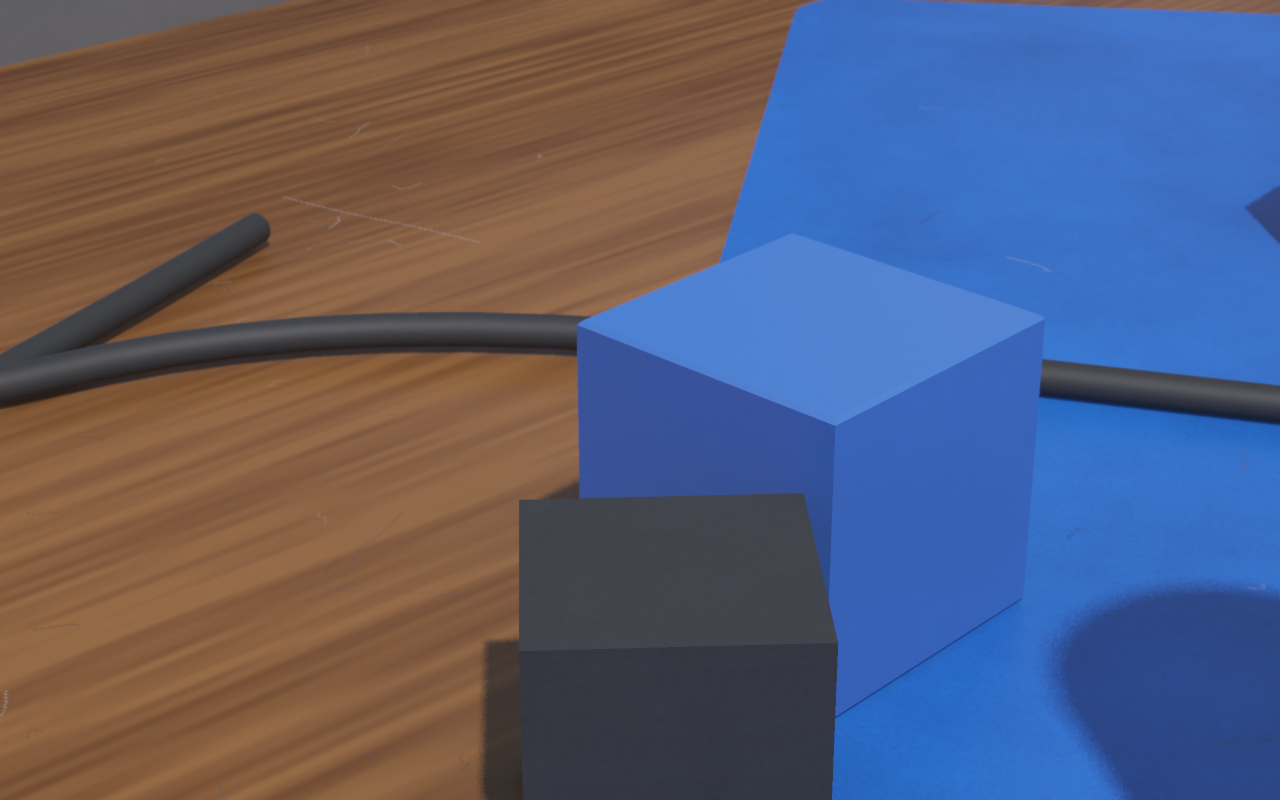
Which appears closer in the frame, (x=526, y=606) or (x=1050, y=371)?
(x=526, y=606)

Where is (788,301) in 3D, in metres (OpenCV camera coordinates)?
(0.022, -0.015, 0.346)

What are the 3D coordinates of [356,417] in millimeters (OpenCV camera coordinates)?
(-51, 3, 425)

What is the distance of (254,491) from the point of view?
15.71 inches

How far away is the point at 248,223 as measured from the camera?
0.491 m

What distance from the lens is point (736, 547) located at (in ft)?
0.986

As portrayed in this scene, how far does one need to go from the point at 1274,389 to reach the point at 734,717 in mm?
172

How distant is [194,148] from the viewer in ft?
1.823

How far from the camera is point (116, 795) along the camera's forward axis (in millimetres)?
319

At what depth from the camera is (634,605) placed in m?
0.288

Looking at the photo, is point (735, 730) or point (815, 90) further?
point (815, 90)

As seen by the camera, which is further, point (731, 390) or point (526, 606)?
point (731, 390)

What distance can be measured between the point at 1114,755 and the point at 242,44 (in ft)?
1.246

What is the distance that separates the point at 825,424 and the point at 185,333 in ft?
0.554

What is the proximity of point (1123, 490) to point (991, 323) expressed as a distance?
70 millimetres

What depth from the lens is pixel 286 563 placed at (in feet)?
1.236

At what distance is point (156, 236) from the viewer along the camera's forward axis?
50.5 centimetres

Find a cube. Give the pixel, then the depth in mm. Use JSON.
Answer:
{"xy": [674, 650], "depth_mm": 279}
